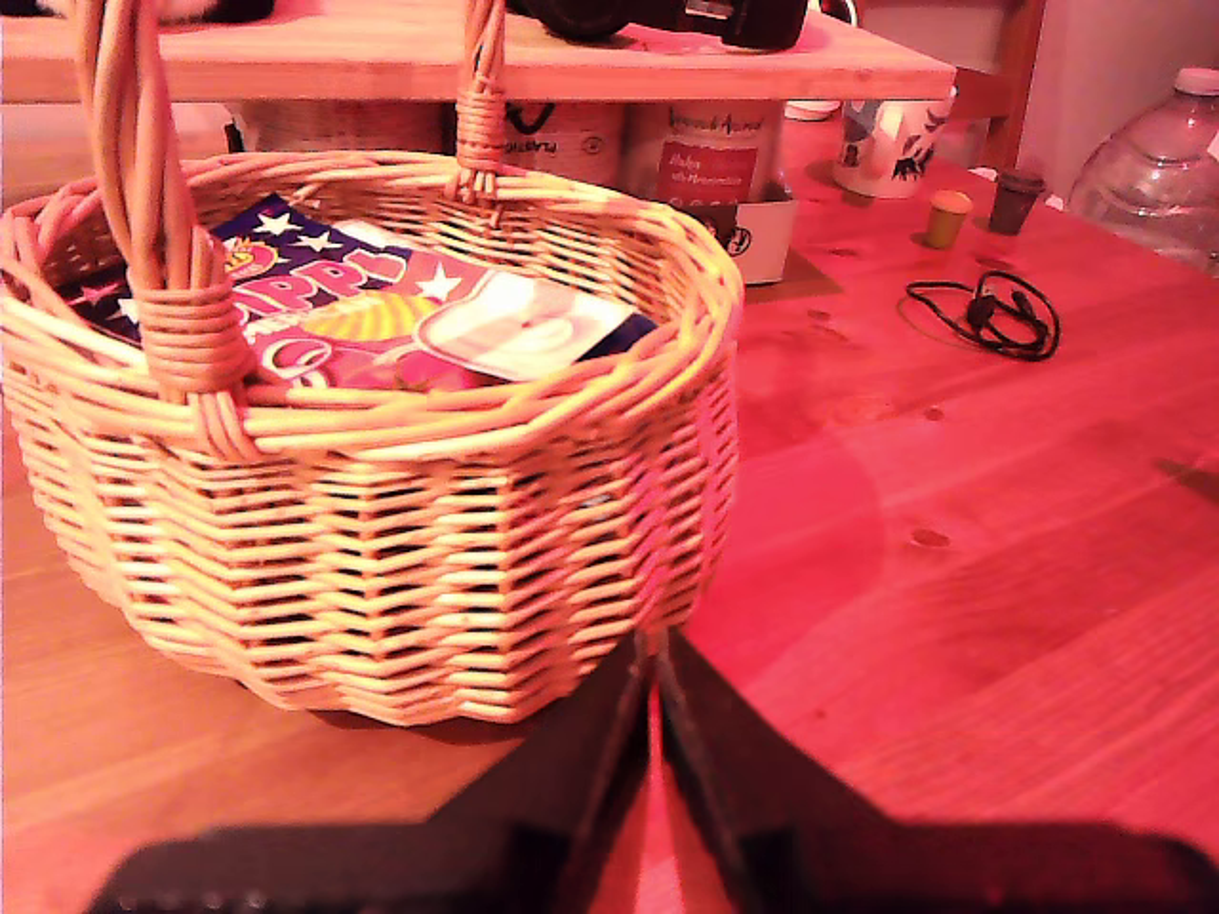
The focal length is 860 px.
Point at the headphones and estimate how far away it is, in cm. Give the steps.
Location: (759, 27)
Opposite edges: (545, 25), (800, 25)
Size in pixels = 800 - 545 = 255 px
Physical size ≈ 13.4 cm
Distance = focal length × physical size / size in pixels = 860 × 13.4 / 255 = 45.2 cm
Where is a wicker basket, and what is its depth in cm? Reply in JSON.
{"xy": [391, 556], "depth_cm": 19.5}
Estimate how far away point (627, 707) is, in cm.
10.3
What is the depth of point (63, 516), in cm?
22.0
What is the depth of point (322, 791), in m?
0.238
